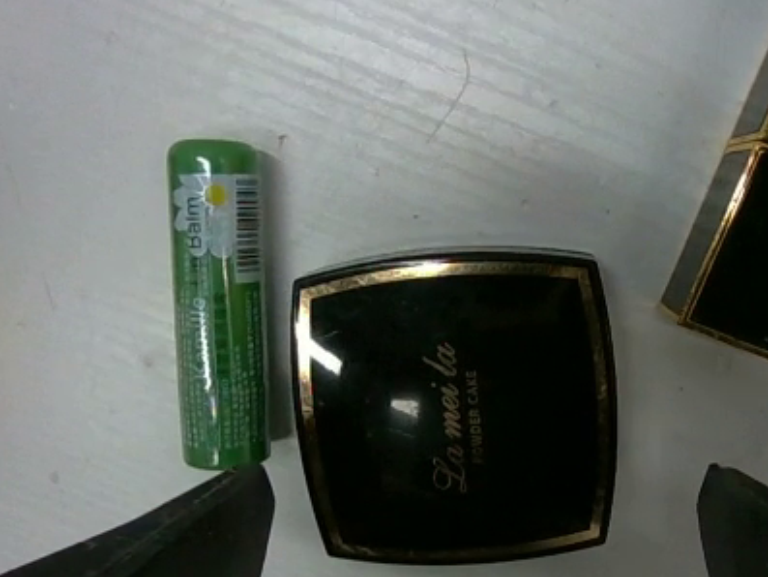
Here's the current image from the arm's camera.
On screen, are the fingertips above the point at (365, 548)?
Yes.
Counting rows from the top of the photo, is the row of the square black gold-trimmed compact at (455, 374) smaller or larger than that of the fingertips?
Smaller.
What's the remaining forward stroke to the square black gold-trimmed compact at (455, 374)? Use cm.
1.8 cm.
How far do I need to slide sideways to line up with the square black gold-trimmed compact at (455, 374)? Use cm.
0.5 cm to the left.
